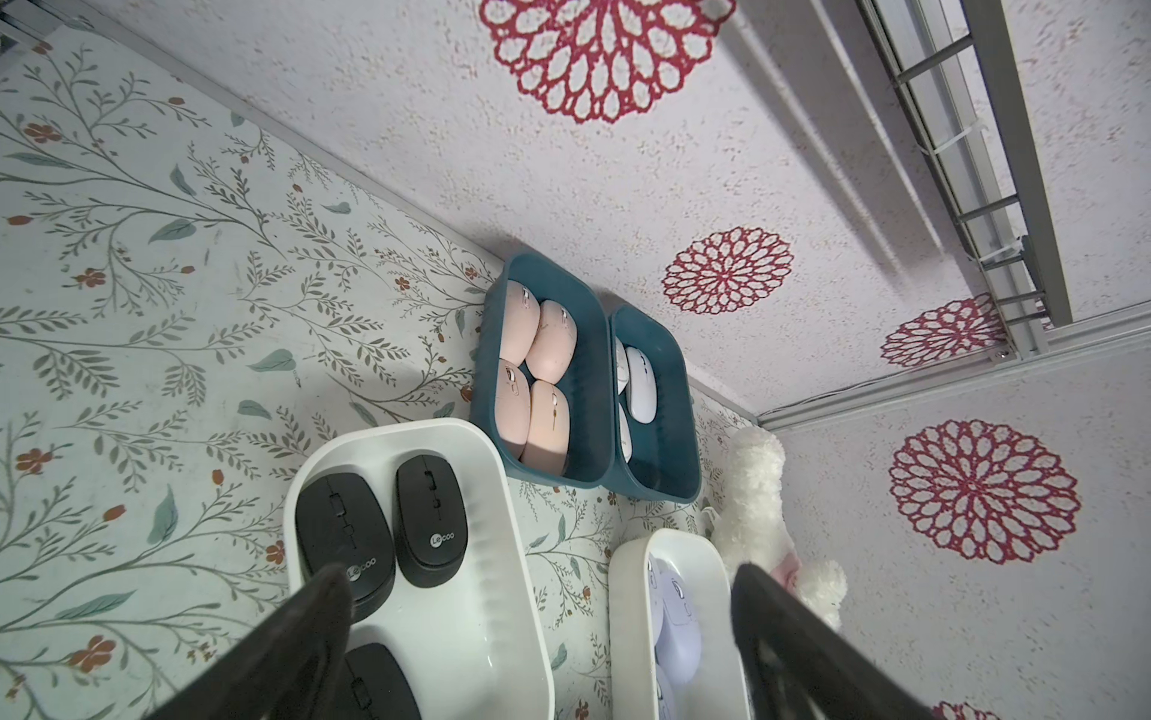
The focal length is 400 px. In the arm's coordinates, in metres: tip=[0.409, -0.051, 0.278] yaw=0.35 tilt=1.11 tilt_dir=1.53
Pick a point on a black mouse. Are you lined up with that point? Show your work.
Black mouse: at (429, 501)
Going straight down, the gripper lands at: (309, 592)
Error right in the picture ≈ 0.070 m
Error up in the picture ≈ 0.063 m
Picture right, in the arm's axes = (cos(yaw), sin(yaw)) = (cos(0.35), sin(0.35)) = (0.939, 0.343)
Picture up, in the arm's axes = (-sin(yaw), cos(yaw)) = (-0.343, 0.939)
Move = error right × picture right + error up × picture up = 0.070 × (0.939, 0.343) + 0.063 × (-0.343, 0.939) = (0.044, 0.083) m
New position = tip + move = (0.409, -0.051) + (0.044, 0.083) = (0.453, 0.032) m
Distance to move = √(0.044² + 0.083²) = 0.094 m
Lined up (within 0.02 m)? 0.094 ≥ 0.02, so no
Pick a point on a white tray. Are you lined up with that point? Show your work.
White tray: at (461, 633)
Going straight down, the gripper lands at: (309, 592)
Error right in the picture ≈ 0.122 m
Error up in the picture ≈ -0.027 m
Picture right, in the arm's axes = (cos(yaw), sin(yaw)) = (cos(0.35), sin(0.35)) = (0.939, 0.343)
Picture up, in the arm's axes = (-sin(yaw), cos(yaw)) = (-0.343, 0.939)
Move = error right × picture right + error up × picture up = 0.122 × (0.939, 0.343) + (-0.027) × (-0.343, 0.939) = (0.124, 0.016) m
New position = tip + move = (0.409, -0.051) + (0.124, 0.016) = (0.533, -0.035) m
Distance to move = √(0.124² + 0.016²) = 0.125 m
Lined up (within 0.02 m)? 0.125 ≥ 0.02, so no
